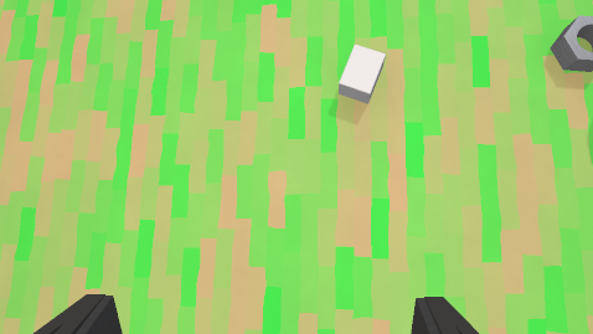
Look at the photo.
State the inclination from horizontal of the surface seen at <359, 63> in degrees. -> approximately 0 deg
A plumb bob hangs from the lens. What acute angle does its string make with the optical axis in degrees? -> approximately 12 deg
